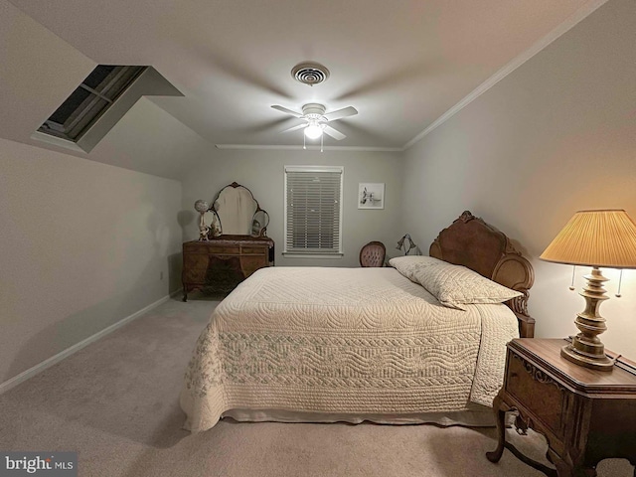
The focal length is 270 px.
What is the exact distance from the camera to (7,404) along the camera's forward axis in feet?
6.11

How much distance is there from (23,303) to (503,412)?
3.40m

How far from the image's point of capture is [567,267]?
63.0 inches

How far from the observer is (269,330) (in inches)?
65.4

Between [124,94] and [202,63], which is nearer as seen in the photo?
[202,63]

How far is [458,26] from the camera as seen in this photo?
156 centimetres

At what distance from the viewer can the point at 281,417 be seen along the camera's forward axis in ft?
5.80

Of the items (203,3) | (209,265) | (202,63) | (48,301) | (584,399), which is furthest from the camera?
(209,265)

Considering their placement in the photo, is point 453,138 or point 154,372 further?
point 453,138

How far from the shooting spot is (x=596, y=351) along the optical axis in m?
1.17

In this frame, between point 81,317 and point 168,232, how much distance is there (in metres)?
1.75

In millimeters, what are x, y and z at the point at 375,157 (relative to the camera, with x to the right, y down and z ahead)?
(939, -1331, 4488)

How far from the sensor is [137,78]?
2.51 m

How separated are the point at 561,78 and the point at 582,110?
0.89ft

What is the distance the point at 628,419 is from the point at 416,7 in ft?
6.66

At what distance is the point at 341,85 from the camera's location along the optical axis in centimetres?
229

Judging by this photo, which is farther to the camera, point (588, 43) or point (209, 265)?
point (209, 265)

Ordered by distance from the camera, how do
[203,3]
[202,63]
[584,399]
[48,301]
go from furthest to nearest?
1. [48,301]
2. [202,63]
3. [203,3]
4. [584,399]

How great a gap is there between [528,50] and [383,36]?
3.20ft

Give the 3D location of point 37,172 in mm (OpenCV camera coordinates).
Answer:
(-2301, -542, 2238)

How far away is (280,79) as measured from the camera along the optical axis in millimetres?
2193

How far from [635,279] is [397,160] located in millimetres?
3543

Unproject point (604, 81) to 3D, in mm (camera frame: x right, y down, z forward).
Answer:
(1445, -789, 1376)
